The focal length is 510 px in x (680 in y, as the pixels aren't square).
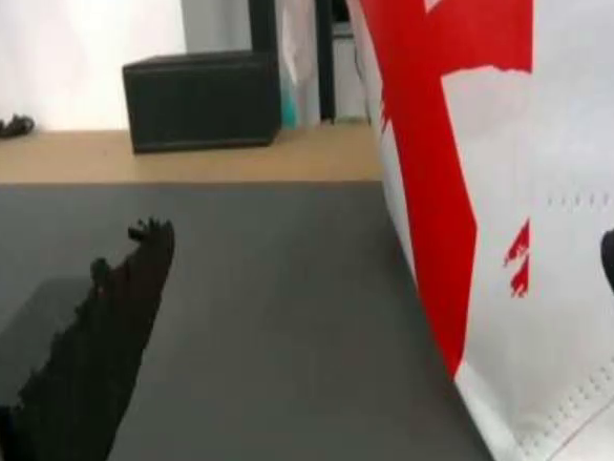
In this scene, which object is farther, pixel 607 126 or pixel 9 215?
pixel 9 215

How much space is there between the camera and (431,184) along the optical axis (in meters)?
0.22

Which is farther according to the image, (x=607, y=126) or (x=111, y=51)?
(x=111, y=51)

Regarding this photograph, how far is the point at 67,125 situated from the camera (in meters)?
0.97

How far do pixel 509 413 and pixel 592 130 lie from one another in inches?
3.64

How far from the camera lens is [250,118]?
28.55 inches

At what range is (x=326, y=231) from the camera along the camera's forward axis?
1.597 feet

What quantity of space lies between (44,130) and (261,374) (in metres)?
0.83

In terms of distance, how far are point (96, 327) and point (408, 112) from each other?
0.16 meters

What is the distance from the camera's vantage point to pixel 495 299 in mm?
201

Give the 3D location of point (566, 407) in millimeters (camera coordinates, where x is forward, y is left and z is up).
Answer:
(202, -107, -55)

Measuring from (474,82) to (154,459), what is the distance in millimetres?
205

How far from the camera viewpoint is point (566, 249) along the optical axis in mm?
187

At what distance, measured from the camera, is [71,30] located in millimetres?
916

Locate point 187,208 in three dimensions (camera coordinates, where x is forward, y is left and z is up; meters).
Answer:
(0.562, 0.127, 0.018)

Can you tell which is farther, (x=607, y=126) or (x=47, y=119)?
(x=47, y=119)

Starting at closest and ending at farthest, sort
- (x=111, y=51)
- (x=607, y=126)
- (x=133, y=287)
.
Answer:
(x=133, y=287)
(x=607, y=126)
(x=111, y=51)

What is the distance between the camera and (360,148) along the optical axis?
2.330 feet

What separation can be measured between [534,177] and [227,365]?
0.21 metres

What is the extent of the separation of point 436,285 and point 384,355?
0.311 ft

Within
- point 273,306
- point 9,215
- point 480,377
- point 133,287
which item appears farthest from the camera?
point 9,215

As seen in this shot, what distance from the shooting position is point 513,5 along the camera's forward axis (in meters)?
0.17

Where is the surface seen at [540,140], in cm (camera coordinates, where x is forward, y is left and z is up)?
(17.9, -8.5, 2.5)
